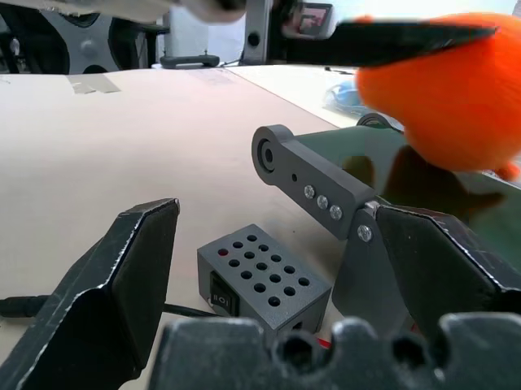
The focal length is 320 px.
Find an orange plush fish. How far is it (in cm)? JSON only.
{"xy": [454, 97], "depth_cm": 14.9}
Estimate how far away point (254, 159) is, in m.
0.22
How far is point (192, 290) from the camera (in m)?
0.19
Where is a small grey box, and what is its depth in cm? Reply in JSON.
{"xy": [252, 278], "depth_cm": 15.4}
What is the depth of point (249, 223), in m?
0.24
